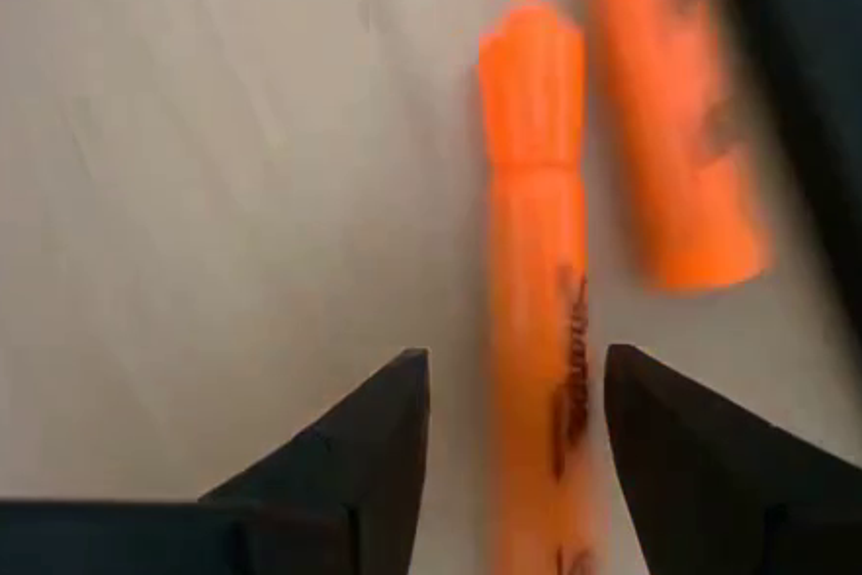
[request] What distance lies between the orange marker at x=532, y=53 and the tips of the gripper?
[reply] 5.4 cm
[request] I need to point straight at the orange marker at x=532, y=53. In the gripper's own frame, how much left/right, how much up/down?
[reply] 0.3 cm to the right, then 5.1 cm up
